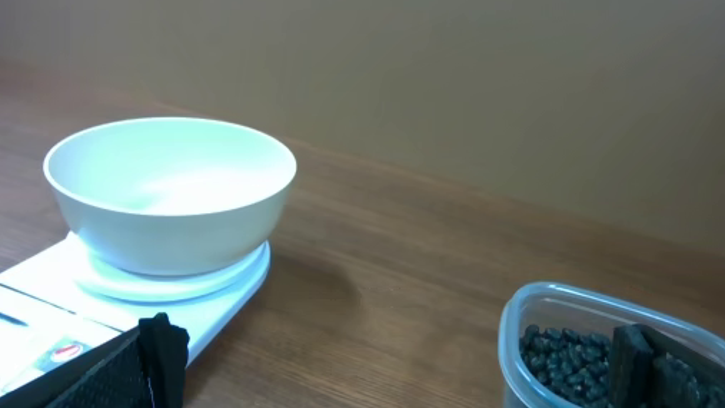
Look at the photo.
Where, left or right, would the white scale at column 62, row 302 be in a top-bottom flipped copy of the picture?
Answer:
left
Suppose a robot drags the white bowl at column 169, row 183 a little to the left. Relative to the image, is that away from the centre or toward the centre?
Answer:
away from the centre
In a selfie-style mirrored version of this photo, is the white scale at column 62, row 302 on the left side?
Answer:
no
